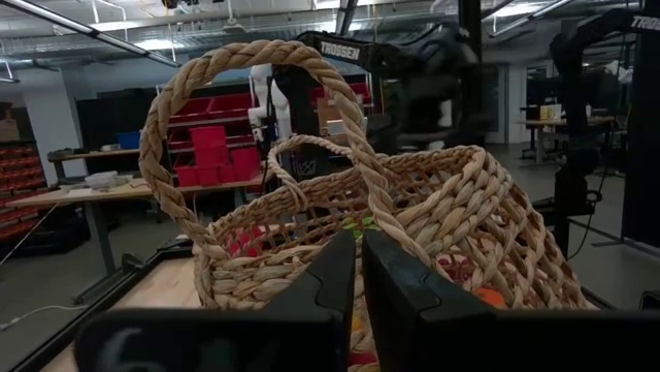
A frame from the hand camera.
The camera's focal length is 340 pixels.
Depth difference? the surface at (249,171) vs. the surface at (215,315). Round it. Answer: 2.2 m
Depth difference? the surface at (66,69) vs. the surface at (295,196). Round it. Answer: 4.4 m
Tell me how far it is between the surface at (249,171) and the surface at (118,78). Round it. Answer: 4.0 m
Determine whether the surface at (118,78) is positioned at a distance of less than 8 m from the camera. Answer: yes
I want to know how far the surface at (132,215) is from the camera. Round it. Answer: 4.3 m
